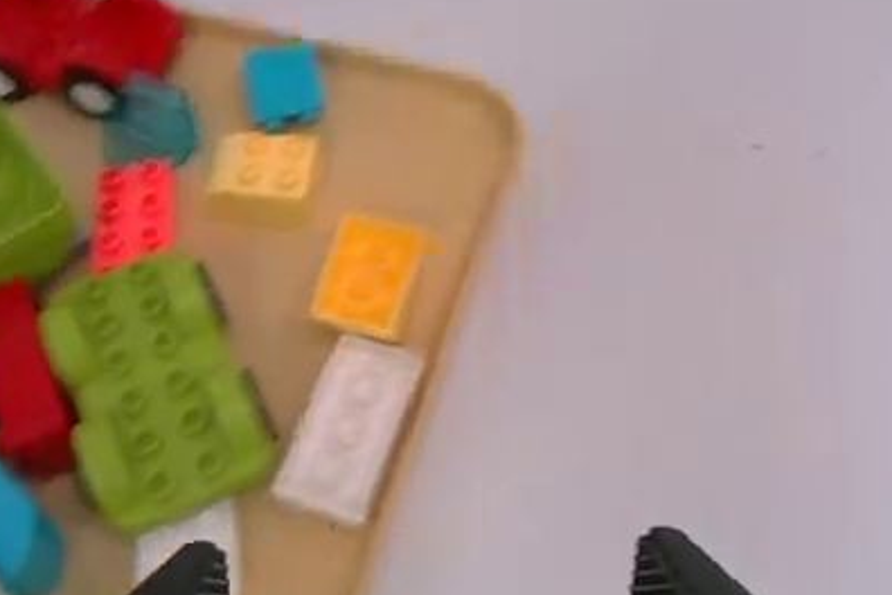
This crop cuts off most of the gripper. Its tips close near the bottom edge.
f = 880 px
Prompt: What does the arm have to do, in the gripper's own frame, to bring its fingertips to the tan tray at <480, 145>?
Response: 0.022 m right, 0.052 m down and 0.301 m forward.

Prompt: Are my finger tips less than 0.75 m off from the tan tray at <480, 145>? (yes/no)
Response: Yes.

